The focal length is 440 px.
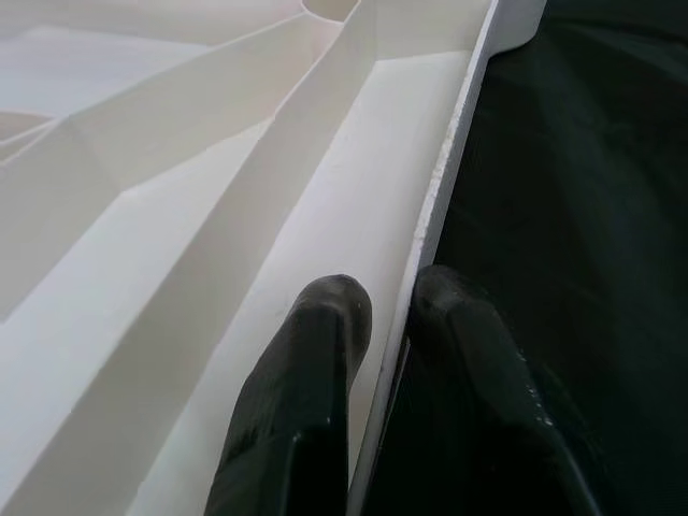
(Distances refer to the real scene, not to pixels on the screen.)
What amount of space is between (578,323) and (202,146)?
17.7 centimetres

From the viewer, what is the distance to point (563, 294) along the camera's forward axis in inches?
5.77

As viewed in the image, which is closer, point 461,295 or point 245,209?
point 461,295

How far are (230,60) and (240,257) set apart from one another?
0.107 m

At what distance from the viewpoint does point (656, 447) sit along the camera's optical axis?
11.4 cm

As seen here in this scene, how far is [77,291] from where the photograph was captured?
16.5 cm

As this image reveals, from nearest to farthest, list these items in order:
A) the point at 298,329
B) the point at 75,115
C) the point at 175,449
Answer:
the point at 298,329 < the point at 175,449 < the point at 75,115

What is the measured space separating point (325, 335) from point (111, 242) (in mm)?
147

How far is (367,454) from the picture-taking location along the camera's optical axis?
0.259 feet

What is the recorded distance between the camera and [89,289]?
165 millimetres

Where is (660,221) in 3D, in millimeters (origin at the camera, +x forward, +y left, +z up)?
(162, -117, 13)

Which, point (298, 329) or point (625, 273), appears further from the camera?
point (625, 273)

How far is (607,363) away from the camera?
12.9 centimetres

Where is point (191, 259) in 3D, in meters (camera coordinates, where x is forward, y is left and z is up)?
(0.134, 0.047, -0.001)

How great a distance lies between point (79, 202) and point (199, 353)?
97mm

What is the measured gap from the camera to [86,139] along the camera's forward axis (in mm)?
182

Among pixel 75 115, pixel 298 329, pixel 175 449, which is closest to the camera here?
pixel 298 329

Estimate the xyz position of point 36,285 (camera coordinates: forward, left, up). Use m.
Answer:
(0.168, 0.120, -0.011)

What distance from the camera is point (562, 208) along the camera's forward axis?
0.563 ft

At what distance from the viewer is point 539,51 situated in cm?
24.8

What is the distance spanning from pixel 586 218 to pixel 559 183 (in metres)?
0.021

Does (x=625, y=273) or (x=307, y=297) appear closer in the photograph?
(x=307, y=297)

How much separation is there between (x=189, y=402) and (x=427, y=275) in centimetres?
8.5
